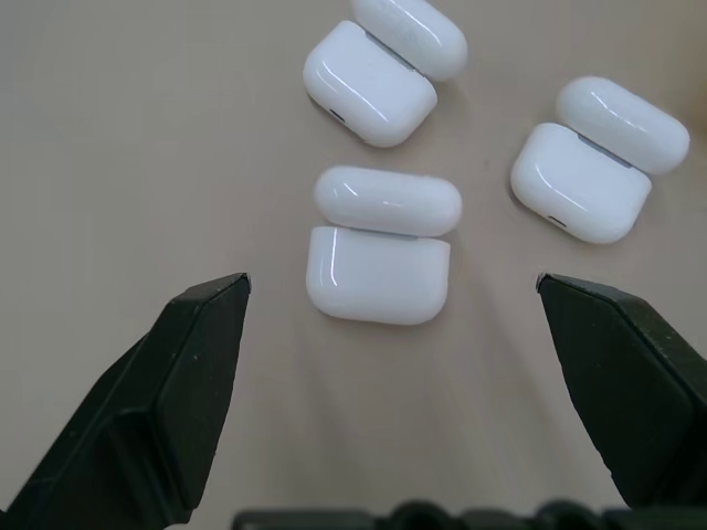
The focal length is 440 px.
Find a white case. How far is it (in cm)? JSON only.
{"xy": [576, 177], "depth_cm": 14.9}
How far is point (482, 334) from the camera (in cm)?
14.8
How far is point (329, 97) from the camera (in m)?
0.15
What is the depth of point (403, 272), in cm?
14.5
